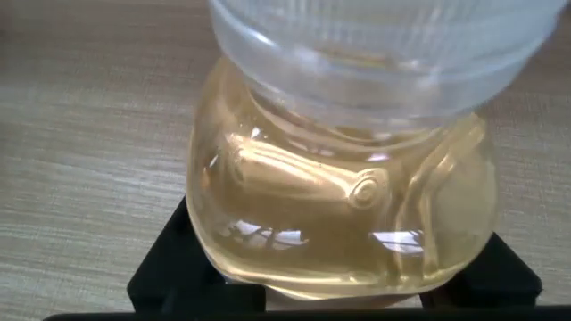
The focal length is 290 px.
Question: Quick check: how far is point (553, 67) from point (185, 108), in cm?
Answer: Around 30.3 cm.

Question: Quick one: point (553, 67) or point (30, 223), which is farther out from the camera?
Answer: Point (553, 67) is the farther one.

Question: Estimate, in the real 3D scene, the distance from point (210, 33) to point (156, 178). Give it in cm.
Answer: Around 13.9 cm, point to point.

